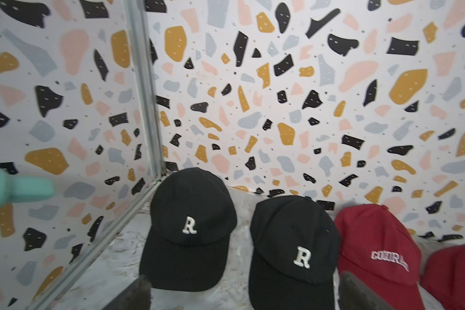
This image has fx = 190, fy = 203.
Prompt: After mirroring the image left-to-right, is the red cap at (x=381, y=254) on the right or left side?
A) left B) right
Response: A)

Prompt: Which side of the red cap at (x=381, y=254) needs a block so the black cap at (x=192, y=209) can't slide sideways into it, right or left, from the camera's view?
A) right B) left
Response: B)

